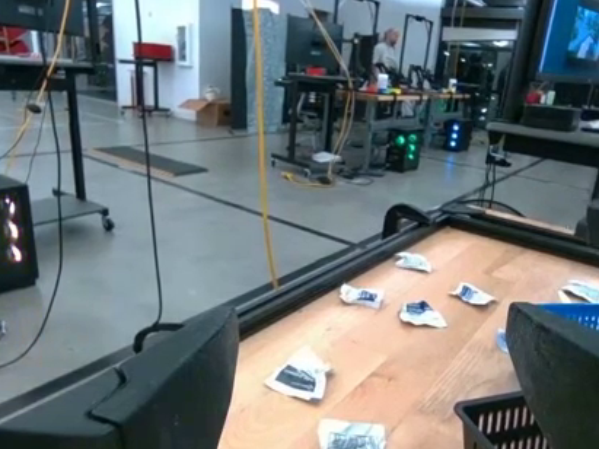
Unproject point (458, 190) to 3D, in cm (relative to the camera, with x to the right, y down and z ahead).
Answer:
(127.4, -27.3, 371.9)

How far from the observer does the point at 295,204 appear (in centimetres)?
310.3

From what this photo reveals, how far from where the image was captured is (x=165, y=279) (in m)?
2.048

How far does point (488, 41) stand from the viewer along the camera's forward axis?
4252 millimetres

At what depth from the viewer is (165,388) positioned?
71 millimetres

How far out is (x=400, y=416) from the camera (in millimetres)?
341

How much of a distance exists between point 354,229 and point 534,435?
2435 millimetres

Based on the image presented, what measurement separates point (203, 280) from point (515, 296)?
5.426 ft

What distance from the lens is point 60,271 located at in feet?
6.874

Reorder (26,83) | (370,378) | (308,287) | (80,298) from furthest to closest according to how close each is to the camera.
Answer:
1. (26,83)
2. (80,298)
3. (308,287)
4. (370,378)

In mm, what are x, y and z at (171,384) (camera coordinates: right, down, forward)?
(-20, 24, 73)

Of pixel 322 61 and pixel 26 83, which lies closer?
pixel 26 83

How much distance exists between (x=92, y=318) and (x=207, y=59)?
3799 millimetres

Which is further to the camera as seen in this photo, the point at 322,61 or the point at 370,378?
the point at 322,61

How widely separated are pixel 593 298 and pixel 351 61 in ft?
12.057

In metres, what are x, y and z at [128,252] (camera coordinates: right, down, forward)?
(-0.820, 0.139, 2.323)

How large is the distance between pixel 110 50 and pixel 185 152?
62.41 inches

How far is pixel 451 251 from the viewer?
67.1cm

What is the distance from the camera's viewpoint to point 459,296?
53.7cm

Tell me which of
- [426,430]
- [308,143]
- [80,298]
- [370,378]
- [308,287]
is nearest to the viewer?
[426,430]

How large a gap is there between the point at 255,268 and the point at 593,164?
1.492m

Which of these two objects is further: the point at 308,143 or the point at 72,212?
the point at 308,143

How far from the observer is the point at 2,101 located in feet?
14.152
